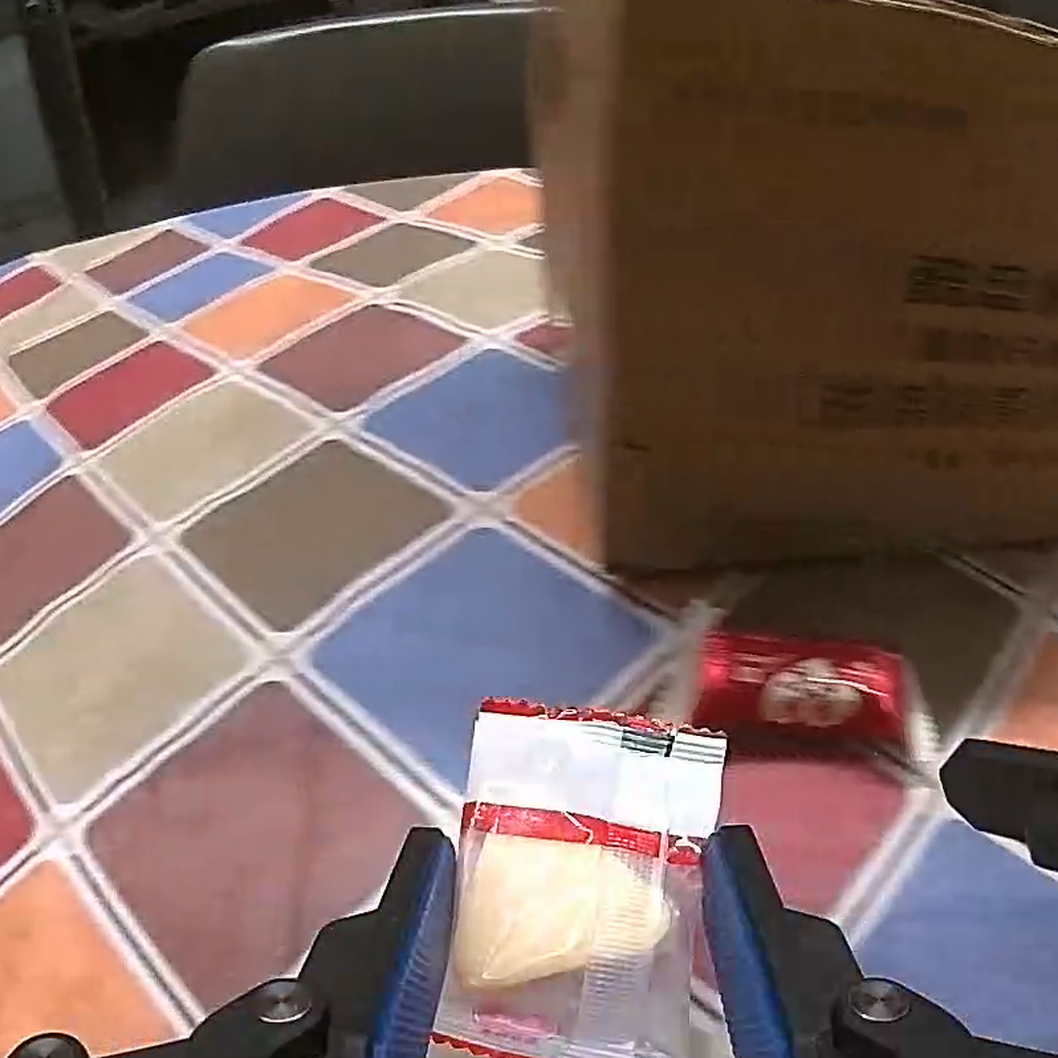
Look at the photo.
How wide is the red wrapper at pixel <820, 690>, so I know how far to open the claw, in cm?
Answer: 2 cm.
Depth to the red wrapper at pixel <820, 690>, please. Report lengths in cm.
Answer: 18 cm.
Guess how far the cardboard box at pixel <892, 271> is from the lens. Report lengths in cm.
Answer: 15 cm.
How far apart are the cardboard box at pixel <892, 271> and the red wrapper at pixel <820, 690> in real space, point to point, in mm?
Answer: 94 mm.
